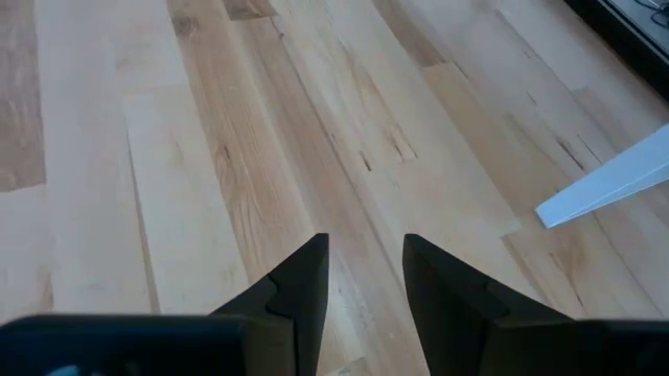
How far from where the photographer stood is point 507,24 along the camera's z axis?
0.33 meters

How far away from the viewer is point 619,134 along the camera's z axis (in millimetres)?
284

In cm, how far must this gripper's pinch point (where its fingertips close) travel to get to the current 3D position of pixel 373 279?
8.8

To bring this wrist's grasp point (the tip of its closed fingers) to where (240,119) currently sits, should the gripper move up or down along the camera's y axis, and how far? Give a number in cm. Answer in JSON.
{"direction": "up", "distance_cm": 6.6}

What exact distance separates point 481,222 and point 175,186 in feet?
0.62

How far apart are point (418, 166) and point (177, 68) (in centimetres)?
18.2

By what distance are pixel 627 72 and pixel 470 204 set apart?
0.827 feet

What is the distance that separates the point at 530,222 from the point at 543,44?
0.670 feet

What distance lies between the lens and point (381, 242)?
0.663ft

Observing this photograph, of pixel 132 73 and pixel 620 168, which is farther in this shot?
pixel 132 73

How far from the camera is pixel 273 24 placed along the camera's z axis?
27.6 cm

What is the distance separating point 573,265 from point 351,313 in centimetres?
14.9

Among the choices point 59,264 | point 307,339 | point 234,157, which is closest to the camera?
point 307,339

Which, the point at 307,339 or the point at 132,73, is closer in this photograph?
the point at 307,339

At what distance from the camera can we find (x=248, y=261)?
18.4cm

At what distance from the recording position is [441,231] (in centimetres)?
21.2

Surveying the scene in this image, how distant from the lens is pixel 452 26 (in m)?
0.32

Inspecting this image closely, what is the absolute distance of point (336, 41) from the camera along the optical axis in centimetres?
27.9

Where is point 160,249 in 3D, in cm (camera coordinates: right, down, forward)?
(-9.2, 3.1, 17.9)

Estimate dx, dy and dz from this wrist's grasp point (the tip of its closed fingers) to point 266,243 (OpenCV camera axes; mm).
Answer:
(-49, 11, 81)

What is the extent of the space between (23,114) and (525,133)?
34.2cm

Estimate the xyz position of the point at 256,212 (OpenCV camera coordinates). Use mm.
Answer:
(-45, 13, 198)

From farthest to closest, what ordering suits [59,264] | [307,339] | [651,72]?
[651,72] → [59,264] → [307,339]

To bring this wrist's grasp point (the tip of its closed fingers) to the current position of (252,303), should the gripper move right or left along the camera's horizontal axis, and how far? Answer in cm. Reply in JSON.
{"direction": "left", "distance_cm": 2.6}

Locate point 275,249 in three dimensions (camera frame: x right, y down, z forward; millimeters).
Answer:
(-33, 32, 190)

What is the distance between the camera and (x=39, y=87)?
0.701 ft

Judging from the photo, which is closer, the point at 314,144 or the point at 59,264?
the point at 59,264
